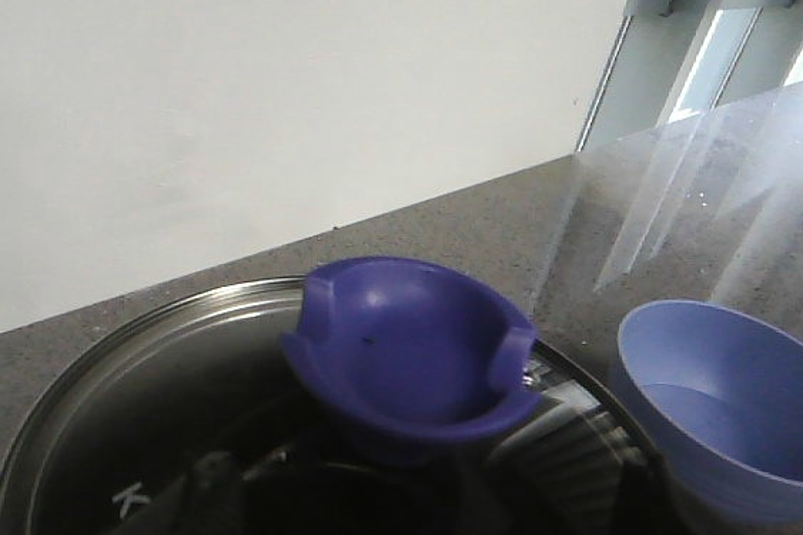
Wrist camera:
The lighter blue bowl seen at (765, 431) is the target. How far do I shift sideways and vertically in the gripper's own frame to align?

Right by 0.209 m and down by 0.154 m.

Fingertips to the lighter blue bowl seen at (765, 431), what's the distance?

Approx. 0.384 m.

